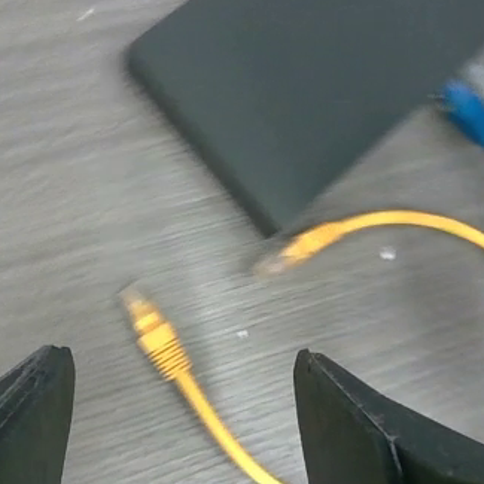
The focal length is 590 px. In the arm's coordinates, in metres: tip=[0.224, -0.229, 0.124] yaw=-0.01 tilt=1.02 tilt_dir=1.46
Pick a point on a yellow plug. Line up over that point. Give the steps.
Yellow plug: pixel (160, 344)
Going straight down, the gripper lands at: (143, 370)
Error right in the picture ≈ 0.005 m
Error up in the picture ≈ 0.010 m
Picture right, in the arm's axes = (cos(yaw), sin(yaw)) = (cos(-0.01), sin(-0.01)) = (1.000, -0.010)
Picture up, in the arm's axes = (-sin(yaw), cos(yaw)) = (0.010, 1.000)
Move = error right · picture right + error up · picture up = 0.005 · (1.000, -0.010) + 0.010 · (0.010, 1.000) = (0.005, 0.010) m
New position = tip + move = (0.224, -0.229) + (0.005, 0.010) = (0.229, -0.219) m
Distance to move = √(0.005² + 0.010²) = 0.011 m
Lined up already (within 0.02 m)? 0.011 < 0.02, so yes
